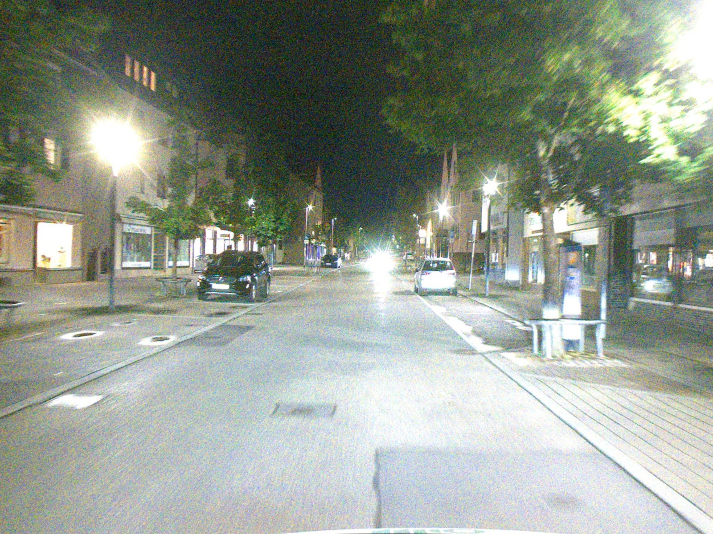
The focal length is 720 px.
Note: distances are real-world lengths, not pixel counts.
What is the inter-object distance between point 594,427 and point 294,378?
14.3 feet

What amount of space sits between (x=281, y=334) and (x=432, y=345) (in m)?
3.42

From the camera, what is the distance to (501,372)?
1032 centimetres

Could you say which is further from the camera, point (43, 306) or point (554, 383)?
point (43, 306)

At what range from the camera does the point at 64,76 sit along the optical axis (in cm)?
1327

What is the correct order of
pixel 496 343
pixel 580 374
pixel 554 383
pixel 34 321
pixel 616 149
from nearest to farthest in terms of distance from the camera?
pixel 554 383, pixel 580 374, pixel 616 149, pixel 496 343, pixel 34 321

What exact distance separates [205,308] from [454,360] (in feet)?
39.3

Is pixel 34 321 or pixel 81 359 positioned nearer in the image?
pixel 81 359

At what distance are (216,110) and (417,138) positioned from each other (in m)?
56.2

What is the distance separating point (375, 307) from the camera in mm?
22961

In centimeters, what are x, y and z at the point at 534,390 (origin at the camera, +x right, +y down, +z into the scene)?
(218, 144, 872)

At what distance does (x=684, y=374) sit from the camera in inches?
374

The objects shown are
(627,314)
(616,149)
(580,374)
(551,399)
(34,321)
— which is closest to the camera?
(551,399)

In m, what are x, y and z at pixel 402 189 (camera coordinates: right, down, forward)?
(4.13, -6.60, 63.99)

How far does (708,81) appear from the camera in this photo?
1150 cm

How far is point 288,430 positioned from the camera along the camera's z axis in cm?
682

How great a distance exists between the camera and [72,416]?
7.34 m

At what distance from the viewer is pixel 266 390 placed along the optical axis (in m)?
8.72

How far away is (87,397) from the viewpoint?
328 inches

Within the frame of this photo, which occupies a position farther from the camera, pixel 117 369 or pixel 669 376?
pixel 117 369

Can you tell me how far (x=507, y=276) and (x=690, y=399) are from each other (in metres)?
31.2

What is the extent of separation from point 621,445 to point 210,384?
510 cm

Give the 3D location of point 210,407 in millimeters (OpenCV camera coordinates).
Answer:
(-1543, 1423, 7704)
